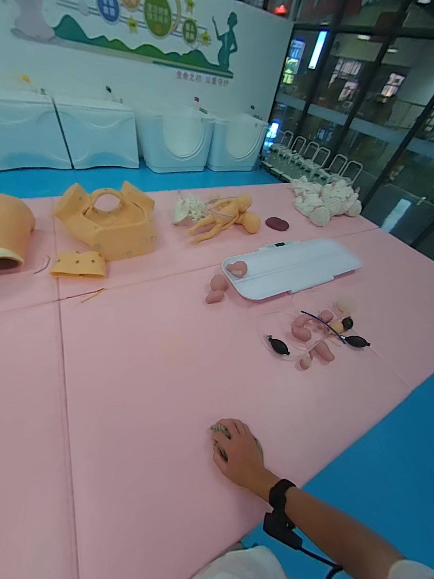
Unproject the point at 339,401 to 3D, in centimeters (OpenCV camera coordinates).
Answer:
(40.1, 36.7, 71.6)

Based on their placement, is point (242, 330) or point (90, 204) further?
point (90, 204)

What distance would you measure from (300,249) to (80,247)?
3.394ft

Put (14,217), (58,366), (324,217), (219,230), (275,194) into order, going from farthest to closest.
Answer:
(275,194) → (324,217) → (219,230) → (14,217) → (58,366)

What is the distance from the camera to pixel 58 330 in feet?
2.241

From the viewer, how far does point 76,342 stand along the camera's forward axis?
0.674 metres

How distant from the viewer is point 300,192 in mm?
1588

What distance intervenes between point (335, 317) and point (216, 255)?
1.969 ft

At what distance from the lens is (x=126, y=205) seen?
1.102m

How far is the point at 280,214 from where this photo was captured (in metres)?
1.489

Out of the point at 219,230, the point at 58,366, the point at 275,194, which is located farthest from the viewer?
the point at 275,194

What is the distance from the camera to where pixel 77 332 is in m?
0.693

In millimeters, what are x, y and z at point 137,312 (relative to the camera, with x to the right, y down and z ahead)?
(-271, 79, 748)

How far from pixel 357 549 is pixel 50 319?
2.909ft

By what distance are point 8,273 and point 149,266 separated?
1.599 ft

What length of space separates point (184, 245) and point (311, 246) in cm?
65.8

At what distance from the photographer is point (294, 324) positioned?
842 mm

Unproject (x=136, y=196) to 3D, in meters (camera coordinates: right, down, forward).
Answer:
(-0.396, -0.461, 1.080)

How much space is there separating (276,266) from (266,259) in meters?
0.060

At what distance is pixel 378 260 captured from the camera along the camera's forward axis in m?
1.261

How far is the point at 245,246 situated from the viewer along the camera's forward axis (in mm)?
1132

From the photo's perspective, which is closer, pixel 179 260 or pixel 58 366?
pixel 58 366

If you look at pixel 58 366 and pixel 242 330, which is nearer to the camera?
pixel 58 366
